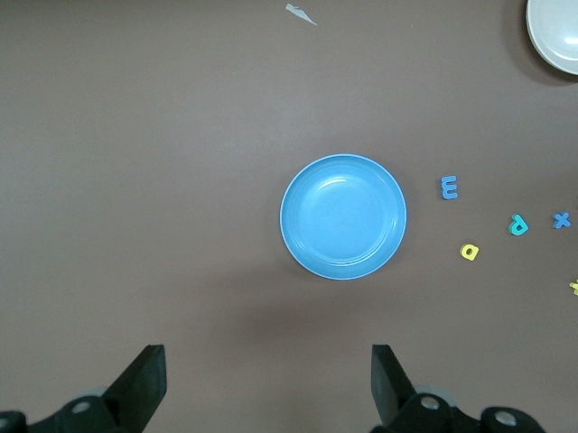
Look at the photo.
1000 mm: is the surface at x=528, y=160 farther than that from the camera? nope
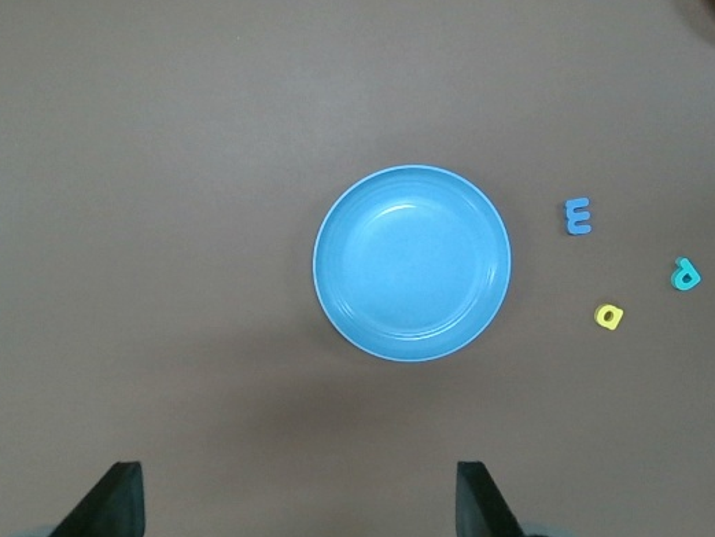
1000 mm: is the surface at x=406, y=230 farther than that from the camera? nope
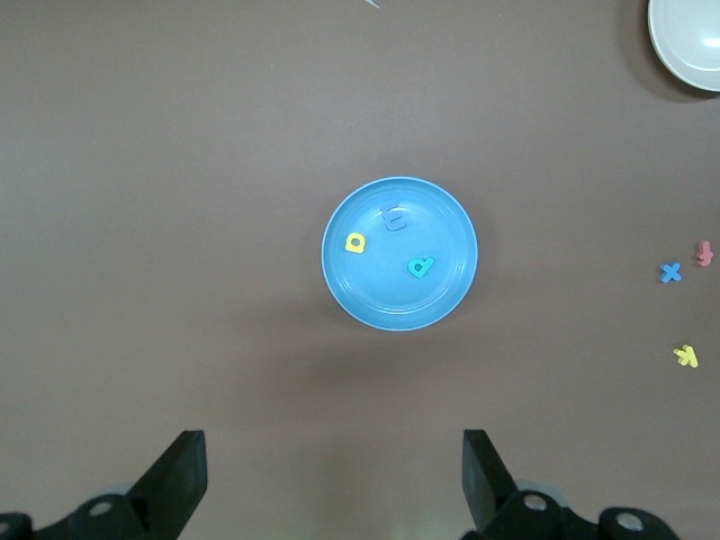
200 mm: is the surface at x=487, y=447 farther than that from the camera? nope
